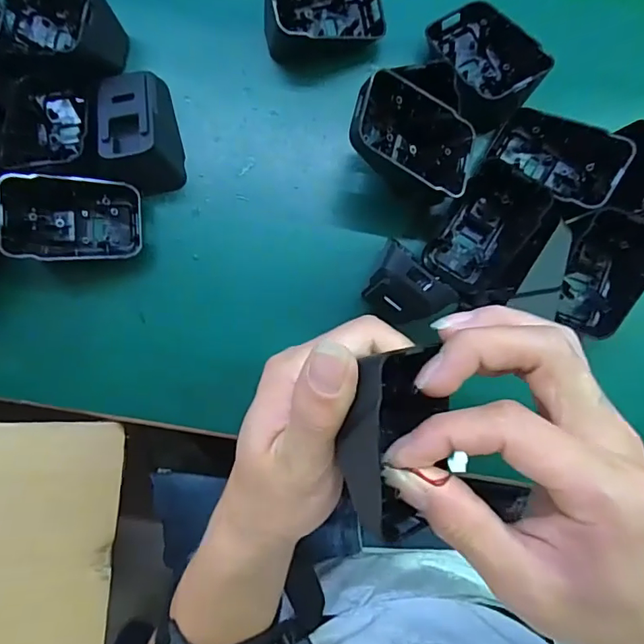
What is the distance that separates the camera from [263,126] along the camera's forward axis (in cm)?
29.5

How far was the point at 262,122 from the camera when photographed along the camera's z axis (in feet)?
0.967

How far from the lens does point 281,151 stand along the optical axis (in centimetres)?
29.6

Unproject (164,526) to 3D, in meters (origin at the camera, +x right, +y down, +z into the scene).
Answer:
(-0.098, 0.127, 0.315)

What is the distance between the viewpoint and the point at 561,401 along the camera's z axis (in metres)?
0.180

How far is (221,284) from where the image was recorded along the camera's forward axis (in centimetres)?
30.1

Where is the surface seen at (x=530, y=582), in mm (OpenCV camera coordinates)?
(72, 90, 177)

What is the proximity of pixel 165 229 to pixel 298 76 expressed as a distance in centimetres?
12.3

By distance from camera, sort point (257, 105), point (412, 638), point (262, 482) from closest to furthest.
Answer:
point (262, 482) < point (257, 105) < point (412, 638)

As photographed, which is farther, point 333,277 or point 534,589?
point 333,277

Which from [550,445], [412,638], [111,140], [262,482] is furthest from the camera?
[412,638]

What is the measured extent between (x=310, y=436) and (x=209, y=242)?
0.517 ft

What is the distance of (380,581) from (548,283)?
0.802 feet

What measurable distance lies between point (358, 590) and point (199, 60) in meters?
0.373

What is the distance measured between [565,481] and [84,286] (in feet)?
0.865

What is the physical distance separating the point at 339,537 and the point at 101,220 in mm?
283

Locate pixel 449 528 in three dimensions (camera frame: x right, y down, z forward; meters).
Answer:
(0.046, 0.074, 0.183)

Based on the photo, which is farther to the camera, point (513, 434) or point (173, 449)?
point (173, 449)

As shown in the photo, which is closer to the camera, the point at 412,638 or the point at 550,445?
the point at 550,445

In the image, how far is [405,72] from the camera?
25.8 cm

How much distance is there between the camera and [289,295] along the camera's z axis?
306mm

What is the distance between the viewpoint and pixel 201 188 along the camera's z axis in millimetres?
295

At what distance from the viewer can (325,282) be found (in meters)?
0.306
